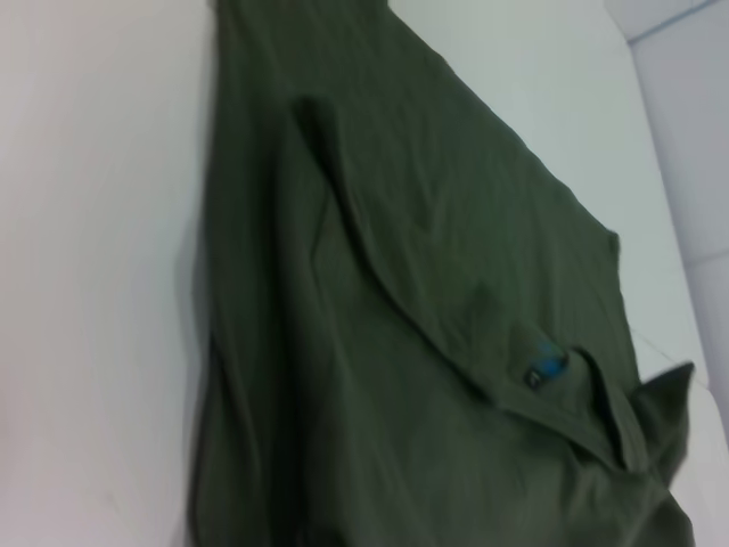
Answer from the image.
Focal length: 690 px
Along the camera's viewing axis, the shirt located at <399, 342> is 35.8 cm out.
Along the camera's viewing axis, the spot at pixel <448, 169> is 46.1 cm out.
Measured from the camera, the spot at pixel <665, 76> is 105.8 cm away.
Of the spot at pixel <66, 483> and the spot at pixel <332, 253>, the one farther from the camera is the spot at pixel <332, 253>.
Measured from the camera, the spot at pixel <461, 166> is 47.8 cm away.
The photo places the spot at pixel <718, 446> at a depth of 81.6 cm.
